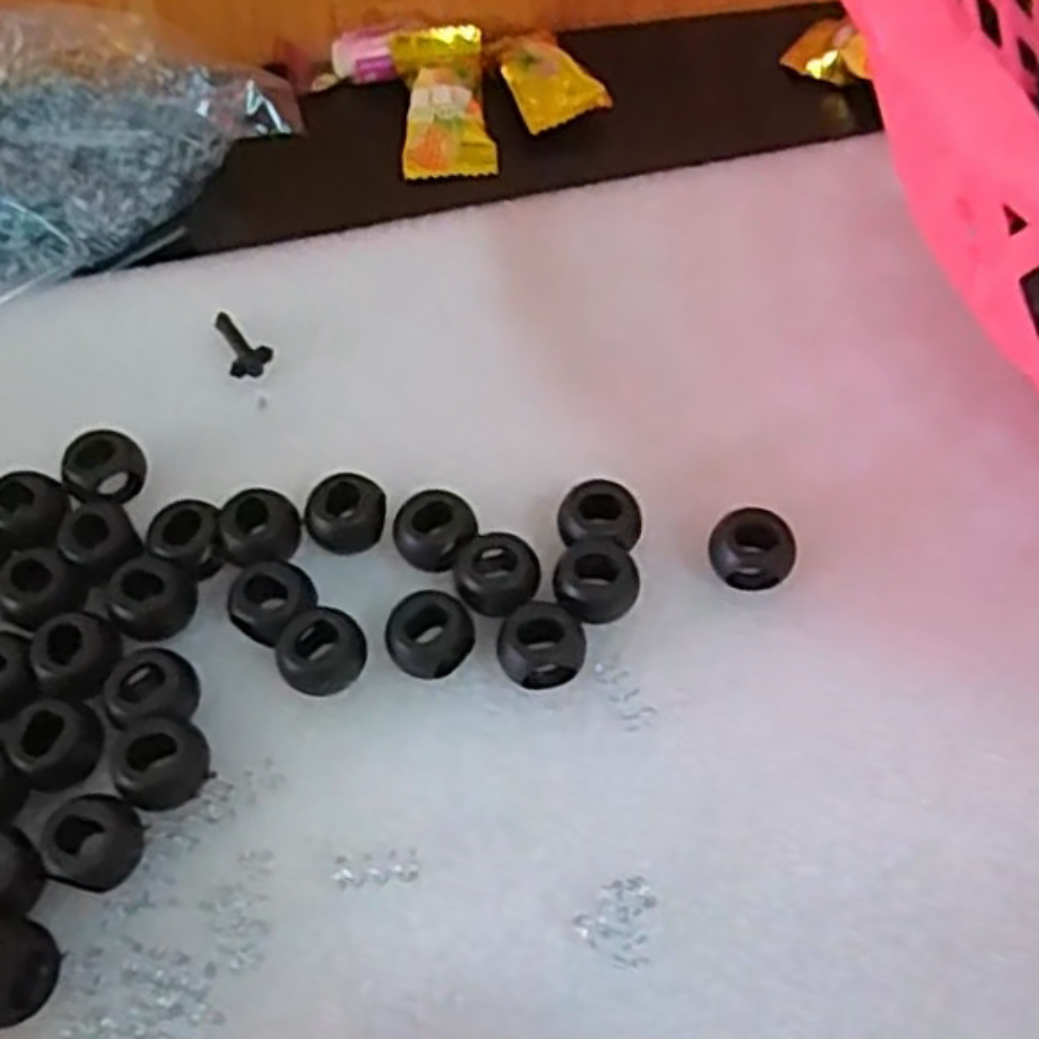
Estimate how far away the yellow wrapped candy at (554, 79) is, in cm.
32.8
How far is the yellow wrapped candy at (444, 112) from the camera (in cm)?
32.6
